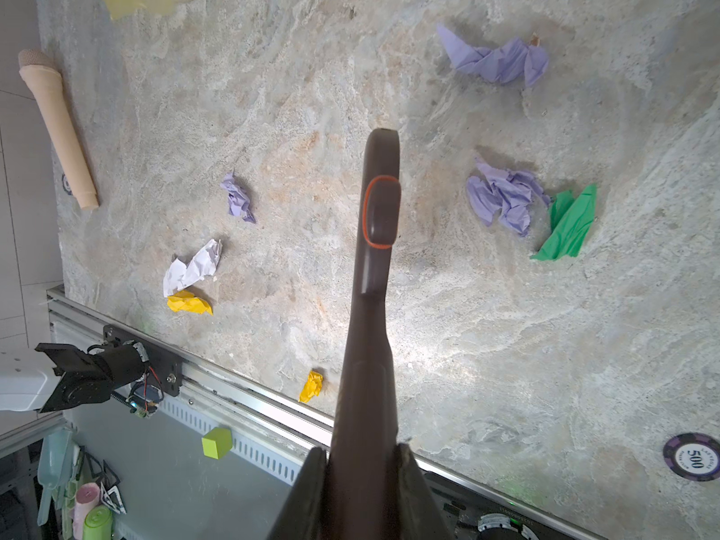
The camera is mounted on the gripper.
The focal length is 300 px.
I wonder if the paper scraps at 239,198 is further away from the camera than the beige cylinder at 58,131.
no
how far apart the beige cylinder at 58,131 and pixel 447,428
approximately 73.9 centimetres
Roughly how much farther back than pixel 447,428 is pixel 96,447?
approximately 30.2 centimetres
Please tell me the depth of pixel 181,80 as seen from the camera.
approximately 42.3 centimetres
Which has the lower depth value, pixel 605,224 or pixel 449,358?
pixel 605,224
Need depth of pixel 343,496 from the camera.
approximately 7.0 centimetres
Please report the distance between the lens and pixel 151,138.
approximately 45.8 centimetres
